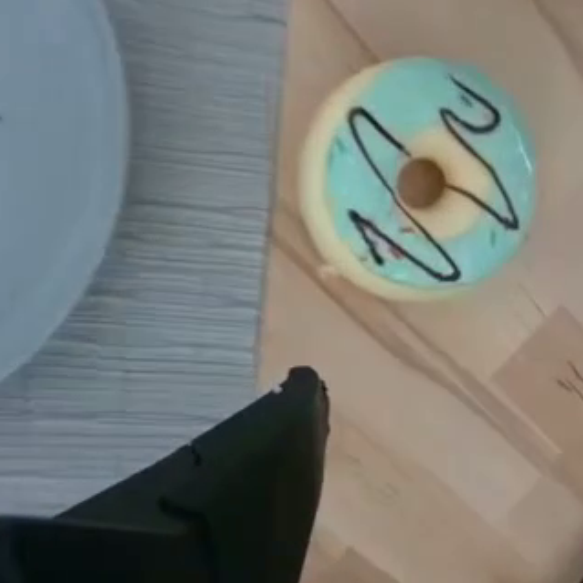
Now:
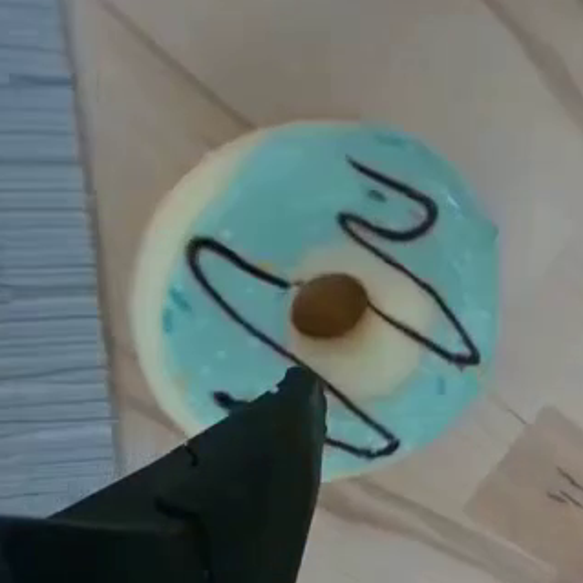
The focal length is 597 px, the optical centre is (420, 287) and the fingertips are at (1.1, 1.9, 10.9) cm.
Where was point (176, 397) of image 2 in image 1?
[324, 211]
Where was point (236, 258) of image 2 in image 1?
[377, 124]
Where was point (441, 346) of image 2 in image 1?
[494, 210]
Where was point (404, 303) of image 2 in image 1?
[473, 179]
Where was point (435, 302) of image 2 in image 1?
[493, 179]
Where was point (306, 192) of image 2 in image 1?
[422, 91]
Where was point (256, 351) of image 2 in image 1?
[379, 188]
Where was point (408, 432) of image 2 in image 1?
[467, 267]
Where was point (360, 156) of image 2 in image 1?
[457, 76]
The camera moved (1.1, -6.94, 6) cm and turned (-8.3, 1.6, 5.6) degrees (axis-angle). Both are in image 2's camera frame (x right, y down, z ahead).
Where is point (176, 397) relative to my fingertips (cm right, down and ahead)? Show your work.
In image 1: (324, 211)
Lens distortion: small
Corrected for the turn = (324, 211) rotated by (8.3, -1.6, -5.6) degrees = (292, 131)
Disparity in y = 131 − 397 = -266 px
Pixels from centre = 131 − 287 = -156 px
Depth = (focal length × move down − pixels from centre × move ahead) ÷ disparity = (597 × (-6.94) − (-156) × 6) ÷ (-266) = (-4143.18 − (-936)) ÷ (-266) = -3207.18 ÷ (-266) = 12.1 cm
Right of the camera = (x − centre x) × depth ÷ focal length = (176 − 420) × 12.1 ÷ 597 = -4.9 cm
Down from the camera = (y − centre y) × depth ÷ focal length = (397 − 287) × 12.1 ÷ 597 = 2.2 cm
Offset = (right, down, depth) − fingertips = (-4.9, 2.2, 12.1) − (1.1, 1.9, 10.9) = (-6.0, 0.3, 1.2) cm
Is that point where the fingertips would close? no
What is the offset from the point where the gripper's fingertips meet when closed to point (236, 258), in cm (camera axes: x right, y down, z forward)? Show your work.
In image 1: (377, 124)
Lens distortion: small
Corrected for the turn = (377, 124) rotated by (8.3, -1.6, -5.6) degrees = (337, 32)
Disparity in y = 32 − 258 = -226 px
Pixels from centre = 32 − 287 = -255 px
Depth = (focal length × move down − pixels from centre × move ahead) ÷ disparity = (597 × (-6.94) − (-255) × 6) ÷ (-226) = (-4143.18 − (-1530)) ÷ (-226) = -2613.18 ÷ (-226) = 11.6 cm
Right of the camera = (x − centre x) × depth ÷ focal length = (236 − 420) × 11.6 ÷ 597 = -3.6 cm
Down from the camera = (y − centre y) × depth ÷ focal length = (258 − 287) × 11.6 ÷ 597 = -0.6 cm
Offset = (right, down, depth) − fingertips = (-3.6, -0.6, 11.6) − (1.1, 1.9, 10.9) = (-4.7, -2.5, 0.7) cm
Is that point where the fingertips would close? no
